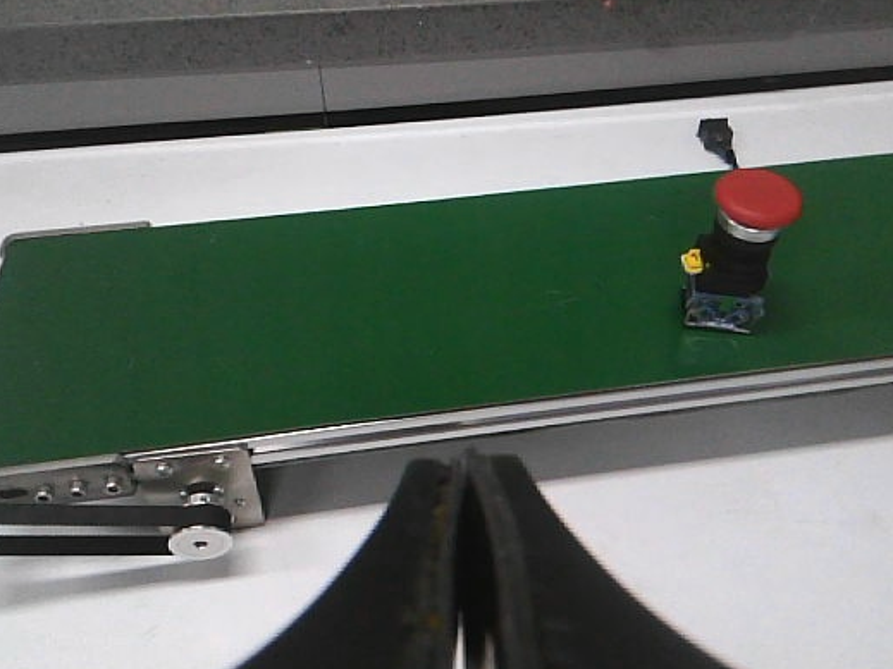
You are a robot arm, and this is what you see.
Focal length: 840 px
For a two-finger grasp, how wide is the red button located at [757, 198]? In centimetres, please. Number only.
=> 3.7
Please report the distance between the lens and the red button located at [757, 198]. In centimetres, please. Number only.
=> 37.2
